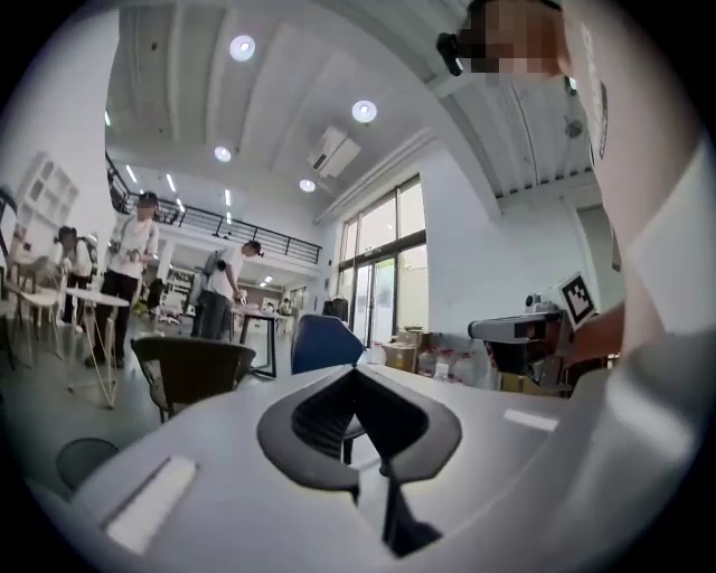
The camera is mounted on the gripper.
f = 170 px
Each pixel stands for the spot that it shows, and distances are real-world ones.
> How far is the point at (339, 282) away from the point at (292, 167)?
14.7 ft
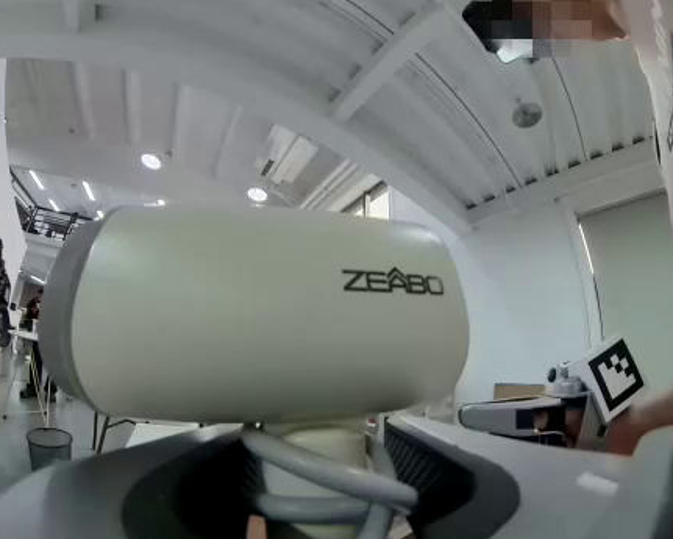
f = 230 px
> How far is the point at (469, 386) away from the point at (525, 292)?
3.7 ft
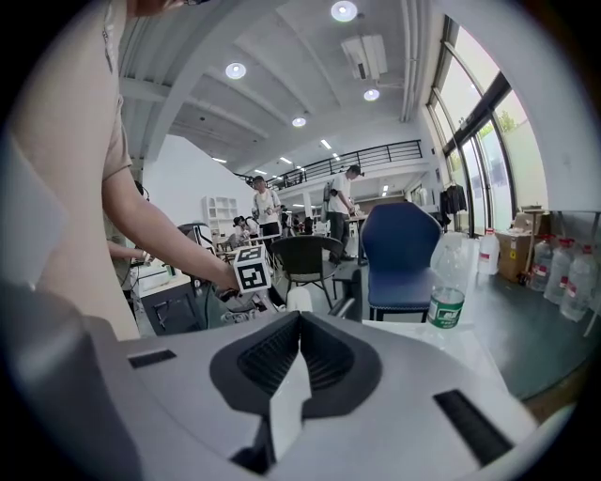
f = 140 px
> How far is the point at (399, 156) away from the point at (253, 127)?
21.0 ft
